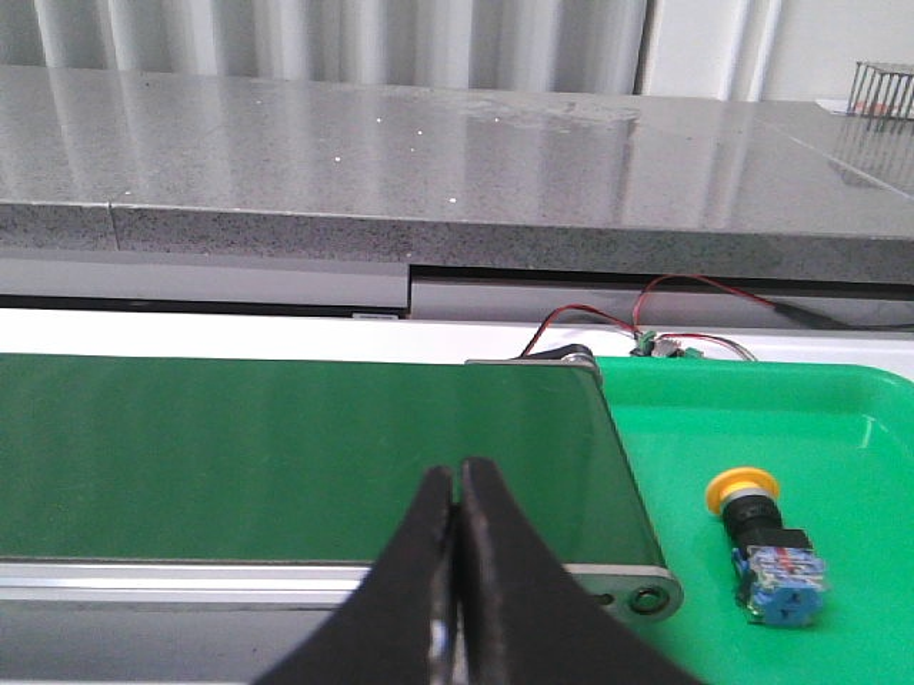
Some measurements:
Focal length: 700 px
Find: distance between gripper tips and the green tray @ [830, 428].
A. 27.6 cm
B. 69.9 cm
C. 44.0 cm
C. 44.0 cm

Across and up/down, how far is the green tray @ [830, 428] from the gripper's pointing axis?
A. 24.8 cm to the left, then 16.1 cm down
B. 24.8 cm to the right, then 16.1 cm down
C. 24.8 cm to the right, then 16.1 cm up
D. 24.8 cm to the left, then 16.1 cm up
B. 24.8 cm to the right, then 16.1 cm down

